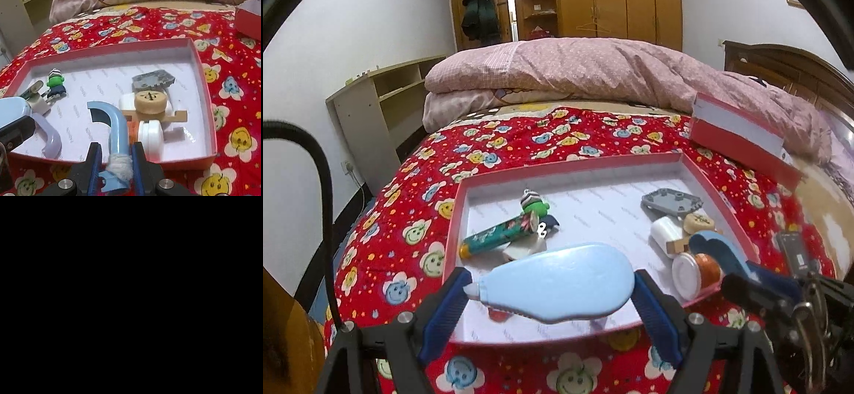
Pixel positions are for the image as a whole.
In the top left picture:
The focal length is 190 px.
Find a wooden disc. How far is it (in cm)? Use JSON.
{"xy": [149, 100], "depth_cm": 17.0}
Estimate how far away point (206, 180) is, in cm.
14.7
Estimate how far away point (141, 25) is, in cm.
40.8
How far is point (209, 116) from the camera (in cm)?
16.0
